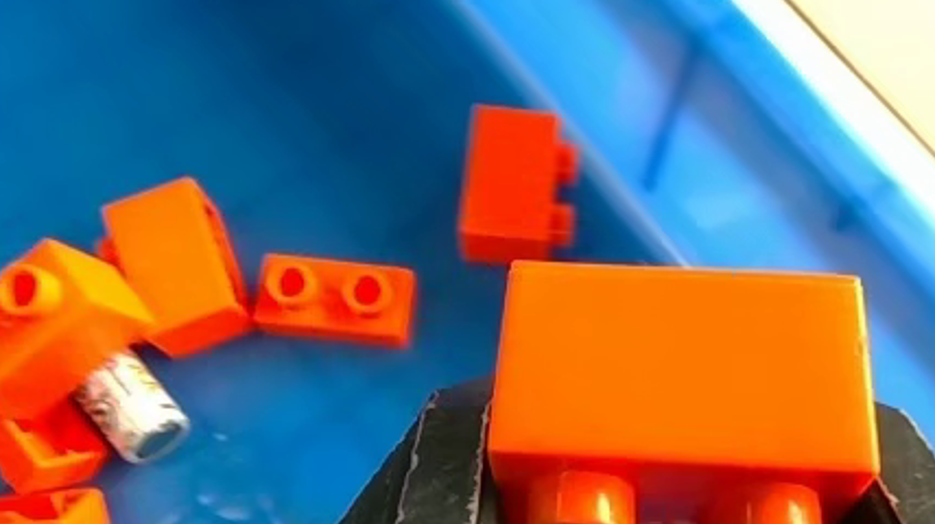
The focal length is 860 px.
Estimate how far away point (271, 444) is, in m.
0.171
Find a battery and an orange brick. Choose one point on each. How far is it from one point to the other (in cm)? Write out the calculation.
Battery: at (123, 398), depth ≈ 16.3 cm
Orange brick: at (167, 241), depth ≈ 17.0 cm
Offset in the image plane ≈ 3.2 cm
Depth offset = 17.0 − 16.3 = 0.7 cm
Straight-line distance = √(offset in the image plane² + depth offset²) = √(3.2² + 0.7²) = 3.3 cm
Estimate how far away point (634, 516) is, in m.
0.075
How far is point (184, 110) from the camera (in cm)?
19.4
